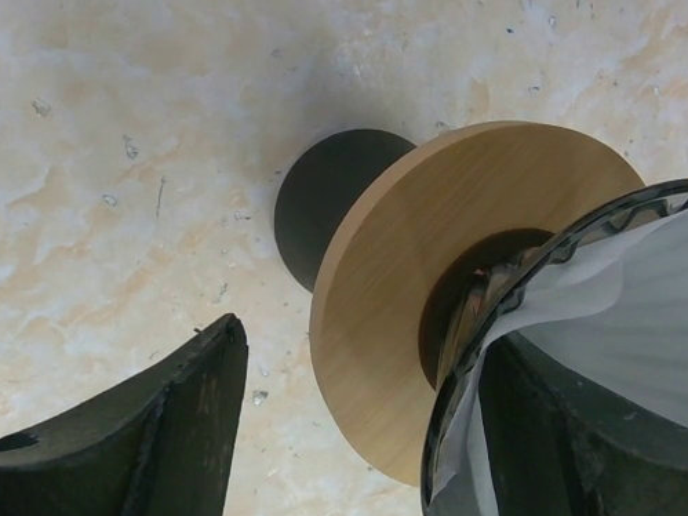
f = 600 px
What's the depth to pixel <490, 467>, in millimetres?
approximately 128mm
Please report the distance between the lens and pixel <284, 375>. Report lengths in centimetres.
approximately 32.6cm
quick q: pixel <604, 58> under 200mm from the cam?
no
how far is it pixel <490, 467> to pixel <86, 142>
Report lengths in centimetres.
approximately 21.9cm
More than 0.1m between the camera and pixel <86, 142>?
yes
